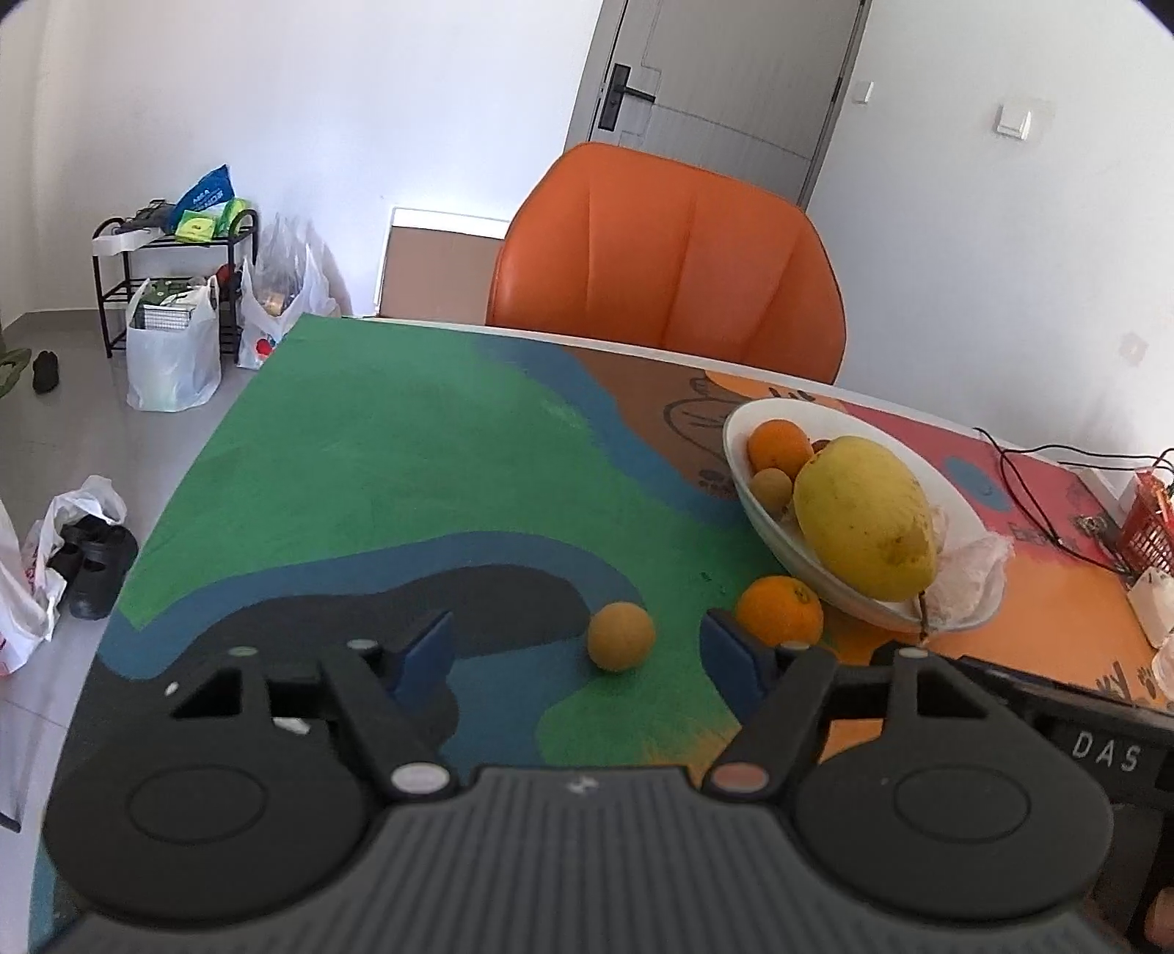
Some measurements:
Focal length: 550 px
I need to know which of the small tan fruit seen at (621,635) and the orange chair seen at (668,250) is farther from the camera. The orange chair.
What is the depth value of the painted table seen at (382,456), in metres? Around 0.277 m.
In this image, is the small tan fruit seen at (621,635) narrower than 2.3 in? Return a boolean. True
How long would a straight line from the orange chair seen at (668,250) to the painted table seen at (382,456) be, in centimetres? Around 53.9 cm.
